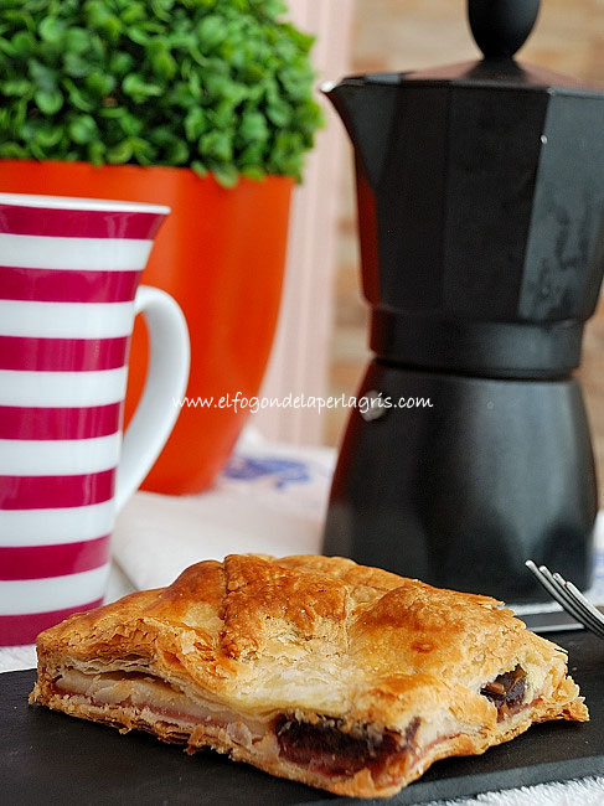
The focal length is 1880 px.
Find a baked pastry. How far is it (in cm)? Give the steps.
Location: (308, 668)
Edges: (40, 654), (576, 688)
Apparent size = √((576 − 40)² + (688 − 654)²) = 537 px
True size ≈ 11.5 cm
Depth = focal length × true size ÷ apparent size = 1880 × 11.5 ÷ 537 = 40.3 cm
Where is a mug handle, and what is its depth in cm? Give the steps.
Location: (155, 389)
Edges: (118, 511), (170, 298)
Apparent size = √((170 − 118)² + (511 − 298)²) = 219 px
True size ≈ 6.0 cm
Depth = focal length × true size ÷ apparent size = 1880 × 6.0 ÷ 219 = 51.5 cm
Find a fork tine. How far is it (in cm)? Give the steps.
Location: (551, 588)
Edges: (527, 559), (581, 623)
Apparent size = √((581 − 527)² + (623 − 559)²) = 84 px
True size ≈ 2.0 cm
Depth = focal length × true size ÷ apparent size = 1880 × 2.0 ÷ 84 = 44.8 cm
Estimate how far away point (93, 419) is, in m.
0.47
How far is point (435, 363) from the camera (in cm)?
52.4
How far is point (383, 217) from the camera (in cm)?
52.9
